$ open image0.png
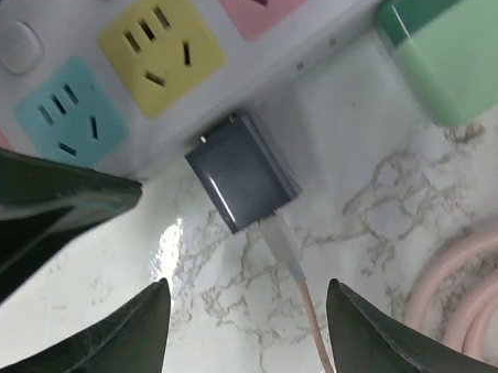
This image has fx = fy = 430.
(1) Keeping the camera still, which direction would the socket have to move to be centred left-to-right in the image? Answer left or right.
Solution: right
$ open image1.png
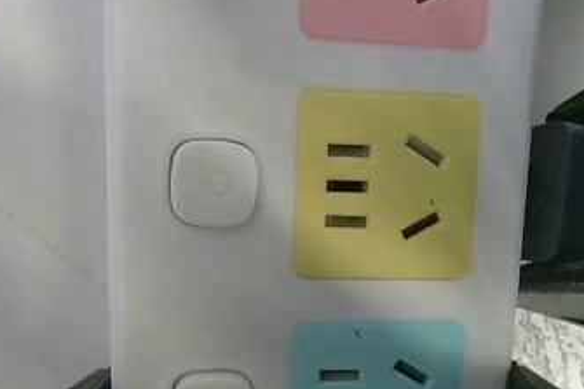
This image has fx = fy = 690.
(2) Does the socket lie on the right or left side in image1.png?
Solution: right
